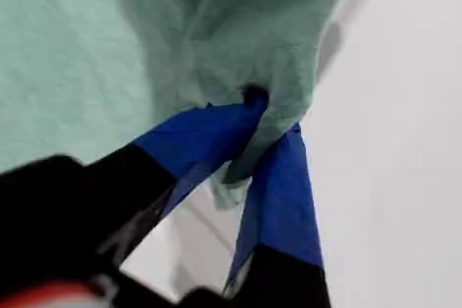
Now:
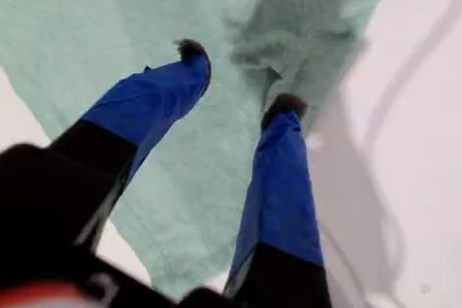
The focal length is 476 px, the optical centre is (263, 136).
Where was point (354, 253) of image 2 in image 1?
[206, 231]
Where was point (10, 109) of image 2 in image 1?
out of view
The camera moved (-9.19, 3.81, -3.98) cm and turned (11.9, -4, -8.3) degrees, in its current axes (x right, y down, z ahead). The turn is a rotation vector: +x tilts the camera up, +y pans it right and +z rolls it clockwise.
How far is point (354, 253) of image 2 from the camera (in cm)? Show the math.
Same point in image 1: (206, 231)
Lens distortion: small
With the camera's turn undone = (206, 231) rotated by (-11.9, 4, 8.3) degrees = (216, 331)
Shift in x = 216 - 354 = -138 px
Pixels from centre = 216 - 263 = -47 px
Depth = (focal length * move right - pixels from centre * move ahead) / shift = (476 * (-9.19) - (-47) * (-3.98)) / (-138) = (-4374.44 - 187.06) / (-138) = -4561.5 / (-138) = 33.1 cm
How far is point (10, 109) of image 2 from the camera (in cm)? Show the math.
Same point in image 1: out of view, so can't triangulate
Estimated depth ≈ 40.6 cm
